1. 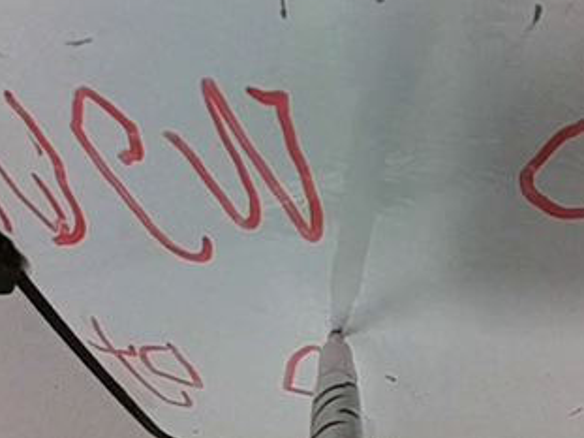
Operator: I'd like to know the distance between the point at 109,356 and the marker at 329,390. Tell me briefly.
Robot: Best guess: 10.8 cm.
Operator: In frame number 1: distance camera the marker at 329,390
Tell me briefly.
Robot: 11.6 cm.
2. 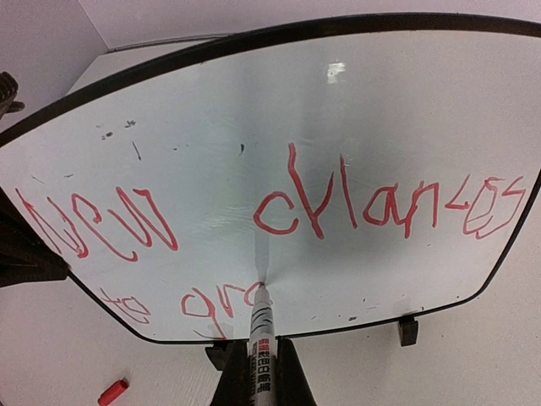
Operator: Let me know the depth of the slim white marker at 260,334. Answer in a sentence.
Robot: Its depth is about 9.3 cm.
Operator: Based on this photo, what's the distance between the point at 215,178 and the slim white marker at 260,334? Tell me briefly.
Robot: Roughly 6.1 cm in a straight line.
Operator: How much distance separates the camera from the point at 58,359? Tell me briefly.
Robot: Estimated at 25.9 cm.
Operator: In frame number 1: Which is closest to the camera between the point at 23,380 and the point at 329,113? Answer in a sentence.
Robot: The point at 329,113 is closer.
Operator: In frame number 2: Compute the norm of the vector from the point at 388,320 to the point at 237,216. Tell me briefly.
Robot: About 16.0 cm apart.
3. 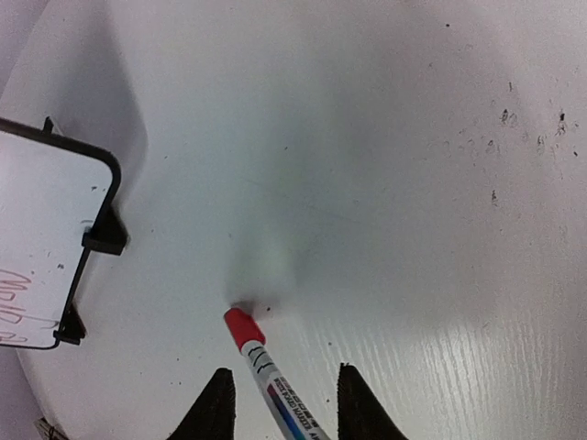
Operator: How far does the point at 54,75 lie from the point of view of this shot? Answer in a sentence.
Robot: I'd estimate 26.1 cm.
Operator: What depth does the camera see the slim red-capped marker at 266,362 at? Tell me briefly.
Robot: Looks like 11.9 cm.
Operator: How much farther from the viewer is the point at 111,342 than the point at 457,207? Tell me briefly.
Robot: Roughly 13.8 cm.
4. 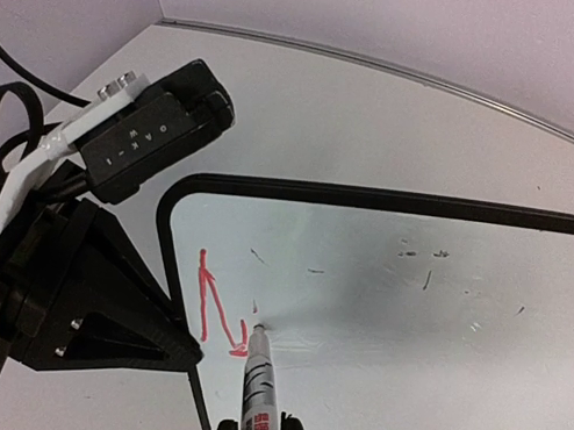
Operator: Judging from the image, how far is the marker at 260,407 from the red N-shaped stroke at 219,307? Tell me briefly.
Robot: Around 6.9 cm, point to point.
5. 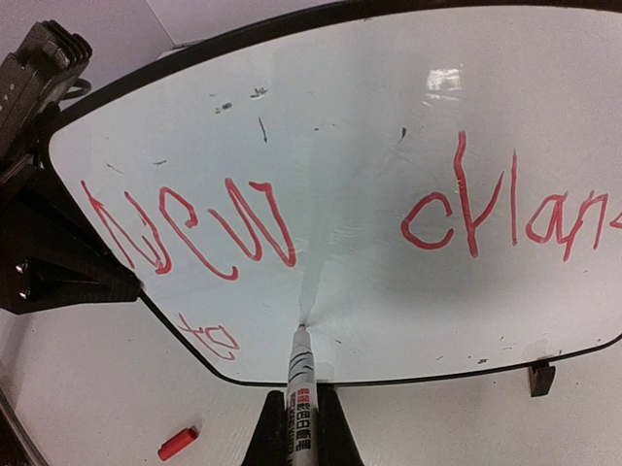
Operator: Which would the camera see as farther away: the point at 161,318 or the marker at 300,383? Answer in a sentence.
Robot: That would be the point at 161,318.
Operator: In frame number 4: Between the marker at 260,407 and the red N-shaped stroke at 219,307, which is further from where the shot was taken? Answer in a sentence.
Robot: The more distant is the red N-shaped stroke.
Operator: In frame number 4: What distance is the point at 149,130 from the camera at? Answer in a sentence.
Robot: Its depth is about 11.2 cm.
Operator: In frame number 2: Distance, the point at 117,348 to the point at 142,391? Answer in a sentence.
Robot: I'd say 5.3 cm.
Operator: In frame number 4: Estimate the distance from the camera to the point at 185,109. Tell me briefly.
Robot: Around 11.3 cm.
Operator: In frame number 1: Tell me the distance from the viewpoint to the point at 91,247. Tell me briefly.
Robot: Depth: 15.9 cm.
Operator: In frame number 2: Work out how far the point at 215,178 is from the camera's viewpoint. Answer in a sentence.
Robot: I'd say 11.3 cm.
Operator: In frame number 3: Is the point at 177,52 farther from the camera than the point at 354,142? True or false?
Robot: True.
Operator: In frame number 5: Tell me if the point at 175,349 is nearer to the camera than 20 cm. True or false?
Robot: False.
